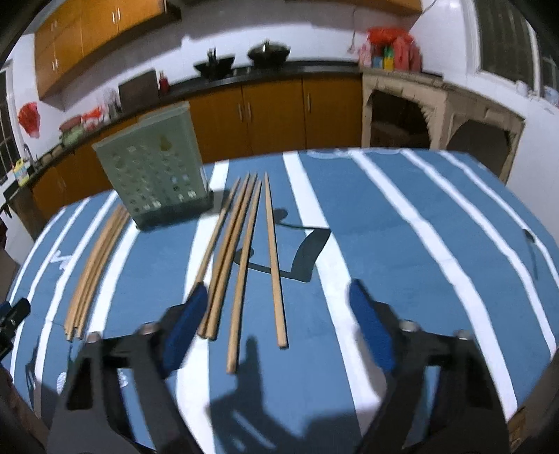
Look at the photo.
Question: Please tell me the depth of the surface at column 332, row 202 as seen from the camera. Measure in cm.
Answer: About 27.9 cm.

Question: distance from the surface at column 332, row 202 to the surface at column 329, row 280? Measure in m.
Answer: About 0.123 m.

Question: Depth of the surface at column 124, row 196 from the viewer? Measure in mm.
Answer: About 240 mm.

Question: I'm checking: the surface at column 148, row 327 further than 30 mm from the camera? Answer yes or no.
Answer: Yes.

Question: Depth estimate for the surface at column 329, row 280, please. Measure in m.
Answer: About 0.190 m.

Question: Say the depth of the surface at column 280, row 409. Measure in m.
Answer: About 0.111 m.

